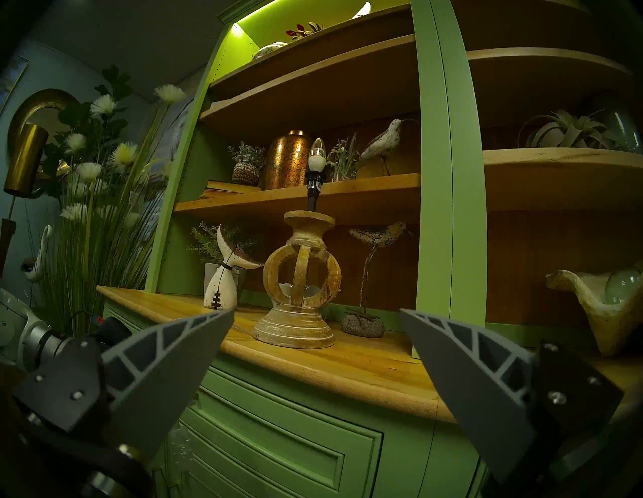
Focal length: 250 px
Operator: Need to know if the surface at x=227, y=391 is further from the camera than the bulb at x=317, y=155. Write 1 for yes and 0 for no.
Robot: 0
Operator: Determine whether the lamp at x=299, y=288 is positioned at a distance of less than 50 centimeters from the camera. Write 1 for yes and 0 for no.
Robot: 1
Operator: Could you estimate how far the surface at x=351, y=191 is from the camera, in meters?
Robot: 0.50 meters
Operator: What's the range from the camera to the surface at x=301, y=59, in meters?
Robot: 0.76 meters
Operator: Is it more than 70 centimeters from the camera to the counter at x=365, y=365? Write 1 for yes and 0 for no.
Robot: 0
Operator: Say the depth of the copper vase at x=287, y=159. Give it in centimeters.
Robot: 72 centimeters
